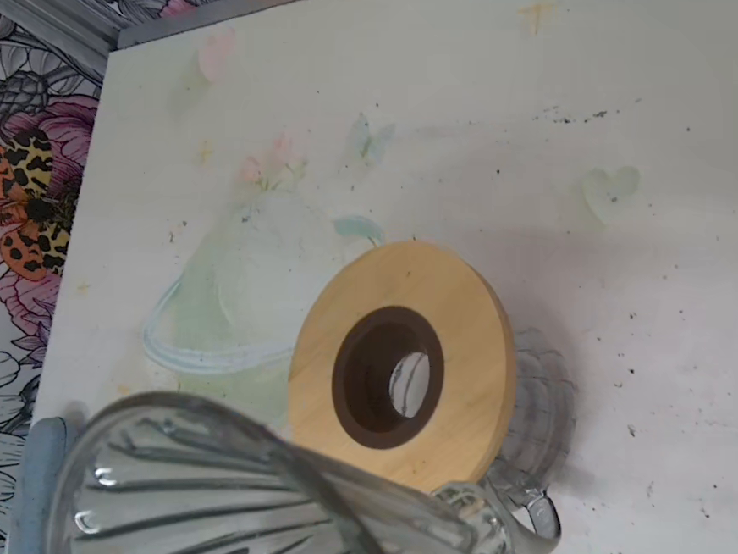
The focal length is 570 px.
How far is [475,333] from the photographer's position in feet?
0.774

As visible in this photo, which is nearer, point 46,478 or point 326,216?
point 326,216

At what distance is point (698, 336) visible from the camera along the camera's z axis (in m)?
0.273

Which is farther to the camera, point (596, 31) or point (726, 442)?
point (596, 31)

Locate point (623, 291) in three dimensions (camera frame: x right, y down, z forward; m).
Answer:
(0.145, 0.008, 0.306)

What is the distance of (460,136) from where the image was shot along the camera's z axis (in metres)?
0.408

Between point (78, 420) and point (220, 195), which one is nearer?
point (220, 195)

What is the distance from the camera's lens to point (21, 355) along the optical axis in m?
0.721

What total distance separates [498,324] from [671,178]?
0.157 m

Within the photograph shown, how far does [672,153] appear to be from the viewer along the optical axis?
311mm

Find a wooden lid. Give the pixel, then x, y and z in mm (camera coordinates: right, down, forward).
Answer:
(401,379), at (17, 48, 276)

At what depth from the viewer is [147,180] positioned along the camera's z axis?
0.634m

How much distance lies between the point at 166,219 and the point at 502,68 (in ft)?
1.150

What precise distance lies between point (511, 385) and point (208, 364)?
346 mm

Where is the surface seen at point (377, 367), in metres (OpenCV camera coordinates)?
(0.006, 0.042, 0.276)

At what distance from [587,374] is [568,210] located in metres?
0.096

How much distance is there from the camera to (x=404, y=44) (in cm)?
46.4

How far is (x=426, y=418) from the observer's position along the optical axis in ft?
0.785
